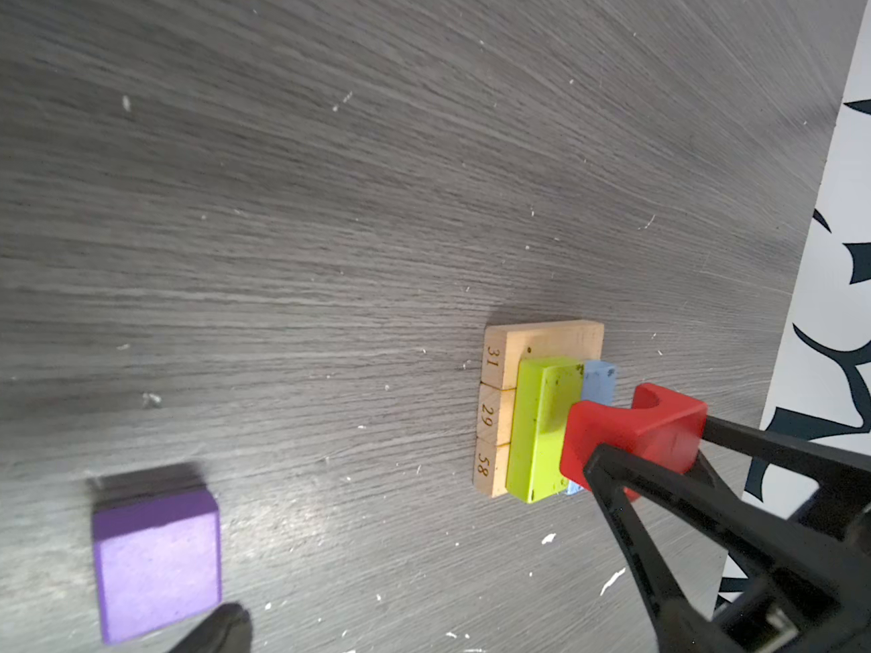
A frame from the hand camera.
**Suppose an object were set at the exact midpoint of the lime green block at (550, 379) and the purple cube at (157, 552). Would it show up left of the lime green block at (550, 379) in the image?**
Yes

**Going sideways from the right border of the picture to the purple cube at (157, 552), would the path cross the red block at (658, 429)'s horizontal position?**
Yes

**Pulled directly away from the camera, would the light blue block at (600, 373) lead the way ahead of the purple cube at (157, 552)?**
Yes

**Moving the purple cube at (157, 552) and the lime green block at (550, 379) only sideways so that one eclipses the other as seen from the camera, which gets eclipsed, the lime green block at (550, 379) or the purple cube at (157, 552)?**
The lime green block

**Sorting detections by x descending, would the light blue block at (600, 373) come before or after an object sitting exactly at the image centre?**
Before

